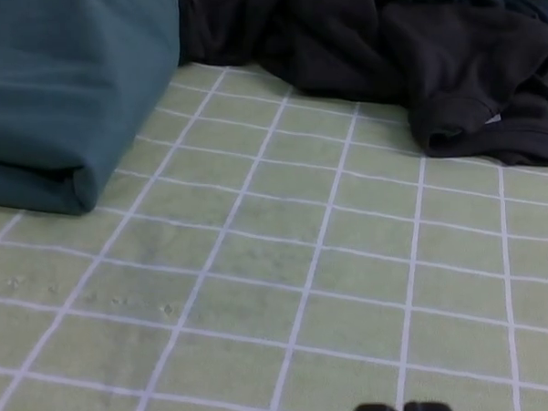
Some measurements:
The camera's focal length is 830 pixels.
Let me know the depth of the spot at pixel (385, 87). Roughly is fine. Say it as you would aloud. fifty-six centimetres
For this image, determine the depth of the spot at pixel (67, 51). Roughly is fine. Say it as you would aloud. forty-nine centimetres
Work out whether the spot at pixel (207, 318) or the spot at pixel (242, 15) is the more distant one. the spot at pixel (242, 15)
